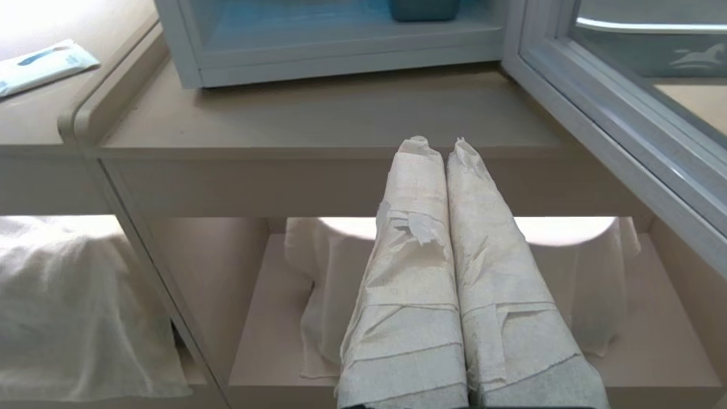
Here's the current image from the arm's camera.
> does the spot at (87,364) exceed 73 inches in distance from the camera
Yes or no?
No
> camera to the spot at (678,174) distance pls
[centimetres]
32.3 centimetres
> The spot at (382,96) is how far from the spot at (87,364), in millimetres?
674 millimetres
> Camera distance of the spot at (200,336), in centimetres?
74.6 centimetres
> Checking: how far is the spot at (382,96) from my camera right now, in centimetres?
52.5 centimetres
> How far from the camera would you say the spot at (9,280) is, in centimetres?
82.0 centimetres
